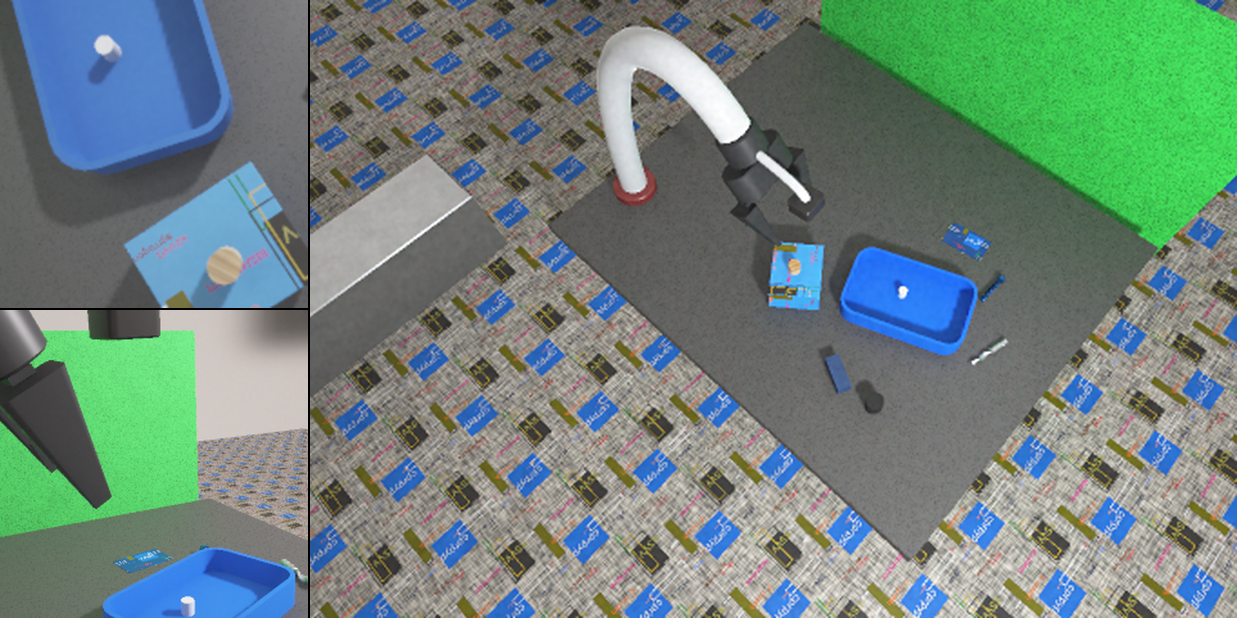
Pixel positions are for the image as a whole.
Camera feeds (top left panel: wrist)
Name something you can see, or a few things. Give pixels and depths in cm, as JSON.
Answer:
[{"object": "cap", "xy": [108, 48], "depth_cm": 34.5}, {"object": "cylinder", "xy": [225, 266], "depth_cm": 23.8}, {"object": "box", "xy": [214, 227], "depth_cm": 26.4}]

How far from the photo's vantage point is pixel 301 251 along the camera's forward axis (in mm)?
243

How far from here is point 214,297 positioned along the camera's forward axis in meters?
0.257

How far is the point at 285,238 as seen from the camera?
24.8 cm

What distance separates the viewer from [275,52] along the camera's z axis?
0.323m

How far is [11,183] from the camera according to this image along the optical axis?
1.242ft

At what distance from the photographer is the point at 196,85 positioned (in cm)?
33.6
